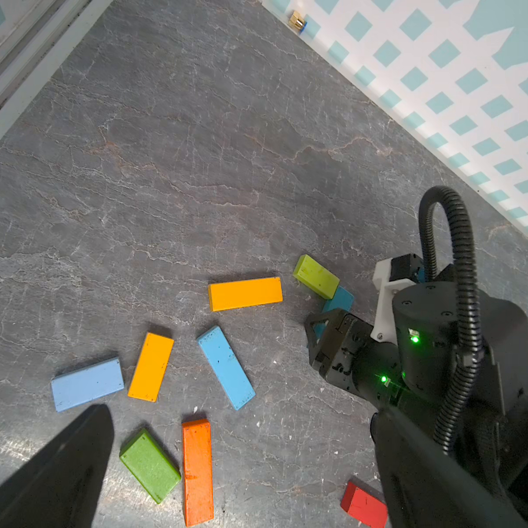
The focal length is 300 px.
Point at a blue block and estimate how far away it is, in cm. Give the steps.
Location: (212, 342)
Edge pixels: (206, 331), (246, 402)
Size in pixels = sqrt((246 - 206)^2 + (402 - 331)^2) = 81 px
True size ≈ 8.8 cm
Depth = focal length * true size / size in pixels = 300 * 8.8 / 81 = 32.6 cm
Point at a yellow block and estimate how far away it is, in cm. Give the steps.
Location: (239, 294)
Edge pixels: (209, 298), (281, 289)
Size in pixels = sqrt((281 - 209)^2 + (298 - 289)^2) = 73 px
True size ≈ 9.0 cm
Depth = focal length * true size / size in pixels = 300 * 9.0 / 73 = 37.0 cm
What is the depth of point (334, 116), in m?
0.455
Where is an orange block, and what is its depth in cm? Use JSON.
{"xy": [195, 430], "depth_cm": 31.1}
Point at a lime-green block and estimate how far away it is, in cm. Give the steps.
Location: (309, 272)
Edge pixels: (297, 263), (334, 291)
Size in pixels = sqrt((334 - 297)^2 + (291 - 263)^2) = 46 px
True size ≈ 6.3 cm
Depth = focal length * true size / size in pixels = 300 * 6.3 / 46 = 41.1 cm
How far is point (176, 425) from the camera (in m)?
0.318
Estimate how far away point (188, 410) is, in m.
0.324
